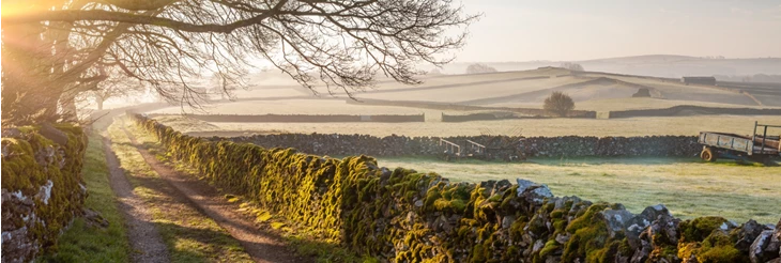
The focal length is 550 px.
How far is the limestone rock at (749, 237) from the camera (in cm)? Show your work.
Opposite edges: (737, 248), (764, 224)
Real size: about 26.9 cm
Size in pixels = sqrt((764 - 737)^2 + (248 - 224)^2) = 36 px
Distance = focal length * real size / size in pixels = 550 * 26.9 / 36 = 411.0 cm
